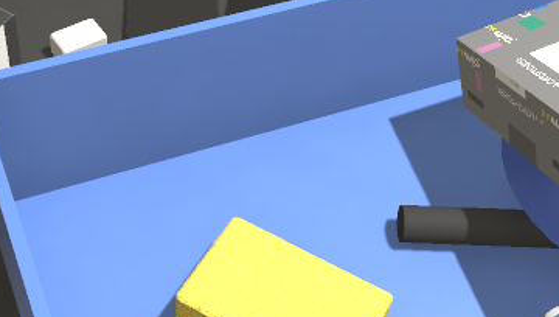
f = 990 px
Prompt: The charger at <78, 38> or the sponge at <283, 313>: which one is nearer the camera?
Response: Looking at the charger at <78, 38> and the sponge at <283, 313>, the camera sits closer to the sponge.

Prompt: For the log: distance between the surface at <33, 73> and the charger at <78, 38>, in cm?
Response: The Euclidean distance from the surface at <33, 73> to the charger at <78, 38> measures 16.7 cm.

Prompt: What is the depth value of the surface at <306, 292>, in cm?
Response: The estimated depth of the surface at <306, 292> from the camera is 60.2 cm.

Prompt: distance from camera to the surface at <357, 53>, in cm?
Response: From the viewpoint of this photo, the surface at <357, 53> is 70.4 cm away.

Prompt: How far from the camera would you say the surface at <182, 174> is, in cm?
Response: The z-distance from the camera to the surface at <182, 174> is 69.4 cm.

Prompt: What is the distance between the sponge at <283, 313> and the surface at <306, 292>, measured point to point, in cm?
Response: Measured in 3D, the distance from the sponge at <283, 313> to the surface at <306, 292> is 2.0 cm.

